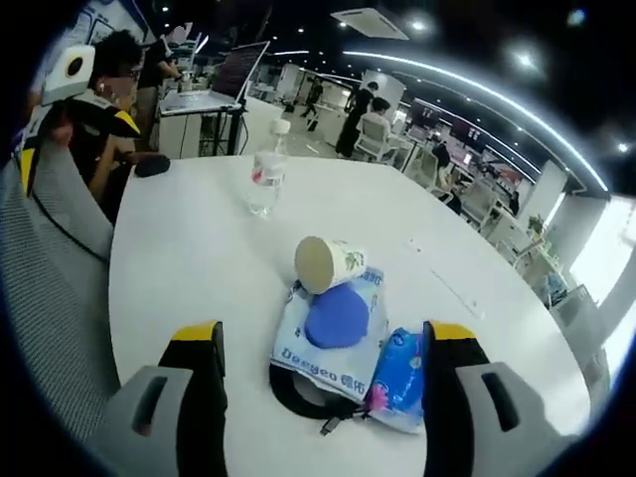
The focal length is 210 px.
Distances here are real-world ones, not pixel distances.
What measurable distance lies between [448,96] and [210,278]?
20.070 ft

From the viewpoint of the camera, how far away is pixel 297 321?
0.717 feet

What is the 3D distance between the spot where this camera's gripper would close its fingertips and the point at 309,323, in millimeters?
104

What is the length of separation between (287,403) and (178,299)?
17.3 cm

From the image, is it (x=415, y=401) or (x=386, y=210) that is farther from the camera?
(x=386, y=210)

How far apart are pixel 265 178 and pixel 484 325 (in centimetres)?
53.8

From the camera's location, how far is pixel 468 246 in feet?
1.99

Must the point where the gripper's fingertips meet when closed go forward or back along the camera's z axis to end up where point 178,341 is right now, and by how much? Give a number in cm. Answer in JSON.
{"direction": "back", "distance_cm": 5.4}

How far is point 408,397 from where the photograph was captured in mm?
160

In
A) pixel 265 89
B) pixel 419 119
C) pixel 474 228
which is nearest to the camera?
pixel 474 228

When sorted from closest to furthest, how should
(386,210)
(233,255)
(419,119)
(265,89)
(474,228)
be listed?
(233,255) → (386,210) → (474,228) → (419,119) → (265,89)

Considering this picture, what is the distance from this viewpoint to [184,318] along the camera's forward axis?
0.19 metres

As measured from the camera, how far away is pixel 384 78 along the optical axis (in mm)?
4383

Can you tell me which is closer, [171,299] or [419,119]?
[171,299]

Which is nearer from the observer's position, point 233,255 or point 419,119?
point 233,255

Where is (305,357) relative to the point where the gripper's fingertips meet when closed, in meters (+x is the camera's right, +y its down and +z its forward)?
(-0.028, 0.066, 0.052)

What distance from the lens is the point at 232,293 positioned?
24.1cm

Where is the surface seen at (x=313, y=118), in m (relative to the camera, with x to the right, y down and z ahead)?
(-0.215, -2.871, 4.692)

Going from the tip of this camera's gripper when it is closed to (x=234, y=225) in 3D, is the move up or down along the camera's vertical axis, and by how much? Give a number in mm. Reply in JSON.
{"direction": "up", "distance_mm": 70}

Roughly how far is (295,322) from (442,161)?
2.35 m

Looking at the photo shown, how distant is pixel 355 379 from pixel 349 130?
3759 mm

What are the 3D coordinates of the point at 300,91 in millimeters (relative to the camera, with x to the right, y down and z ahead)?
(-592, -3895, 4802)

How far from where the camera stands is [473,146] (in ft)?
7.36

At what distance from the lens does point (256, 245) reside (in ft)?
1.05

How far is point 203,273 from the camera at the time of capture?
0.808 ft

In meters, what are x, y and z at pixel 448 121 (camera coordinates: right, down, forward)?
(2.039, -1.803, 2.577)

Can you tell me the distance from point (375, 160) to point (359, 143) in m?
0.35
